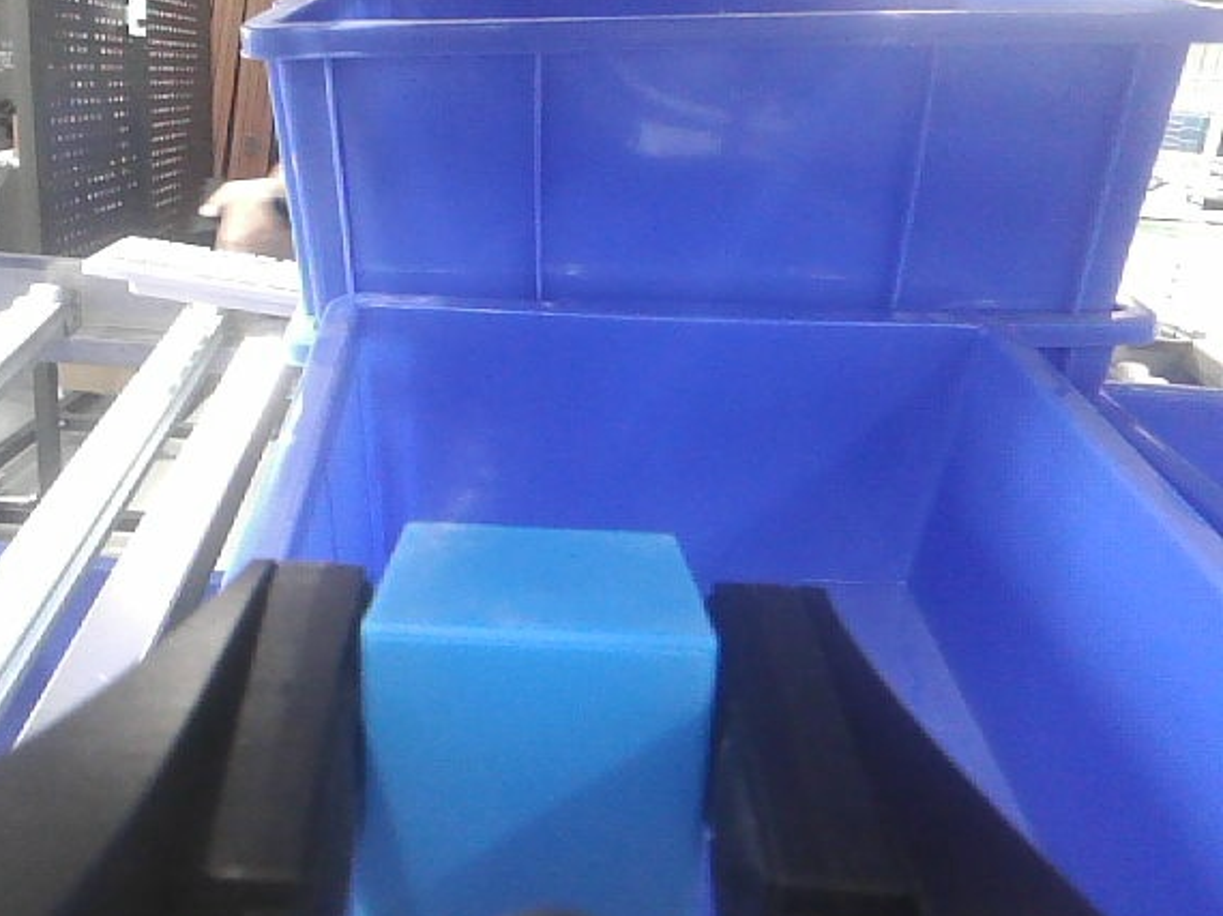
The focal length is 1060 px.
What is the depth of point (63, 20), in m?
2.055
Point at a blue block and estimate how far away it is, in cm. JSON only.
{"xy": [539, 730], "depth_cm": 10.7}
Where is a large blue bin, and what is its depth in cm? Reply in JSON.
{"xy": [1052, 593], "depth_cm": 46.8}
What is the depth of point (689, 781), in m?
0.108
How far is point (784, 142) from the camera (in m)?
0.526
